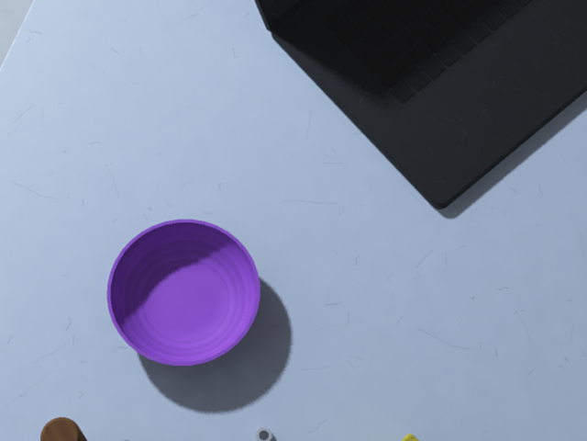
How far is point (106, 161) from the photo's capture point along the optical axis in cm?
134.6

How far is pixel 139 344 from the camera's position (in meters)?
1.266

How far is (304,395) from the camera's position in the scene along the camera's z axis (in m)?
1.273

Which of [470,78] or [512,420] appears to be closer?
[512,420]

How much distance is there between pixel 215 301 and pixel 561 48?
1.312 feet

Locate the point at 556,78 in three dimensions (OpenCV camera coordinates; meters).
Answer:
(0.242, -0.130, 1.363)

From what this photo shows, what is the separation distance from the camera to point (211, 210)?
1.330m

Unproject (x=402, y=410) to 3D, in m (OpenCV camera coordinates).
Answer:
(0.093, 0.162, 1.269)

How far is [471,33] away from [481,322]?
276 mm

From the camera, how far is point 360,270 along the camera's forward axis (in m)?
1.311

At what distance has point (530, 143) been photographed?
1.354m

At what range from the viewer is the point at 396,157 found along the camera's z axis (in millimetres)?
1336

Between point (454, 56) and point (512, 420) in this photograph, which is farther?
point (454, 56)

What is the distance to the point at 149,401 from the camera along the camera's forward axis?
4.168 ft

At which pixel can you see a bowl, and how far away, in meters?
[183,292], 1.300 meters

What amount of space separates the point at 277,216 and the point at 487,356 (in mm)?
224

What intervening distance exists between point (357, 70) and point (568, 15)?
0.677ft
